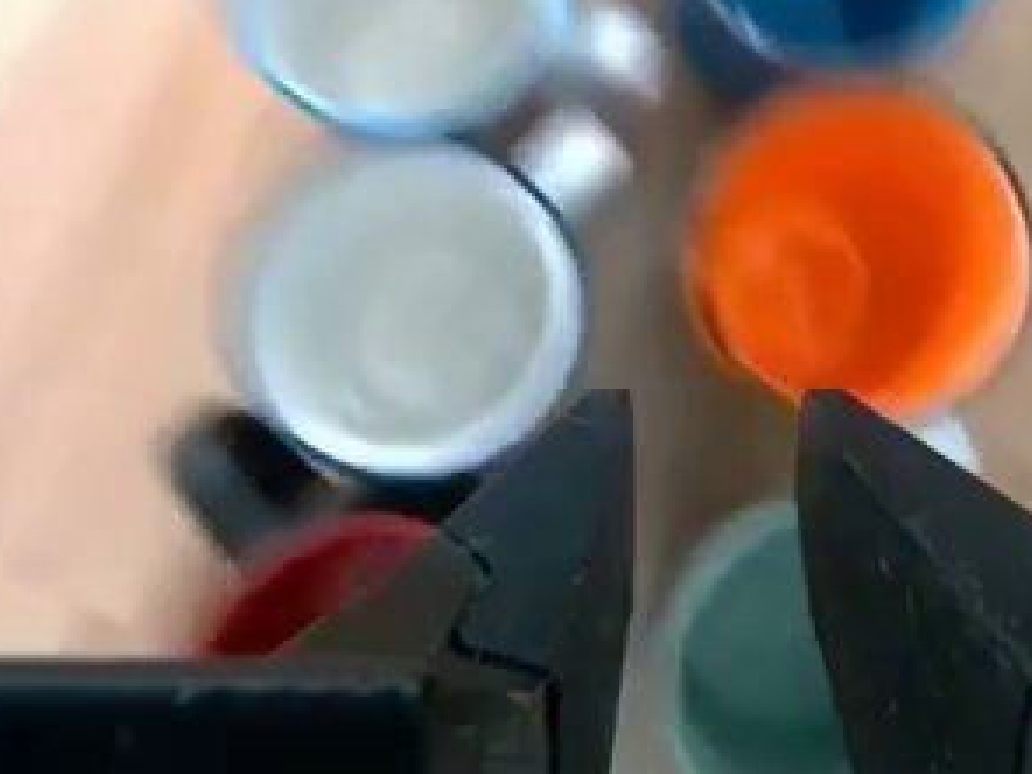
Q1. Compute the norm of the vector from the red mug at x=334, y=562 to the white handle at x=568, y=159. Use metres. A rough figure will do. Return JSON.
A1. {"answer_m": 0.11}

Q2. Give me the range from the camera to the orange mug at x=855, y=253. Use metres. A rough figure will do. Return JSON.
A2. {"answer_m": 0.28}

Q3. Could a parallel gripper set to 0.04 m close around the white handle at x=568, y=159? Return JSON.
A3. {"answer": true}

